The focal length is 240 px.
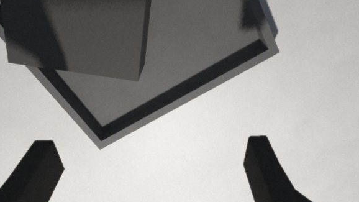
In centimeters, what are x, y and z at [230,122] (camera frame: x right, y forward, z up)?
(3.5, 16.5, -1.5)

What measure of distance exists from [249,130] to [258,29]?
7.0 cm

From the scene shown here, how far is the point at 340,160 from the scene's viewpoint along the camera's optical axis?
0.593 ft

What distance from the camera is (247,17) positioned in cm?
13.4

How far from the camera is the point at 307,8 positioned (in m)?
0.137

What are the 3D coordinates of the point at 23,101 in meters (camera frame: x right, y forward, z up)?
(-0.099, 0.154, 0.000)

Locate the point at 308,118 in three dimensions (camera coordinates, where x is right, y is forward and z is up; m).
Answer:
(0.089, 0.165, -0.012)

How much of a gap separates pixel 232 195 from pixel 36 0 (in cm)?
17.9

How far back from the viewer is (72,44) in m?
0.107

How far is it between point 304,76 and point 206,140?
0.077 meters

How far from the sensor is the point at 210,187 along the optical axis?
7.39 inches

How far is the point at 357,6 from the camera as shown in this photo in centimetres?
13.7

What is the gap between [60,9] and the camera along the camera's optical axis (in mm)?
102

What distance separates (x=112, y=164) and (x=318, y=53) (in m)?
0.157

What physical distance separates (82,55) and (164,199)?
13.2 centimetres

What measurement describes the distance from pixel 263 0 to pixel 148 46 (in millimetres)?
70

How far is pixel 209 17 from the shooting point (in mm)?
134

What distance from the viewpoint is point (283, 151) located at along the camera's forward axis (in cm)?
17.6
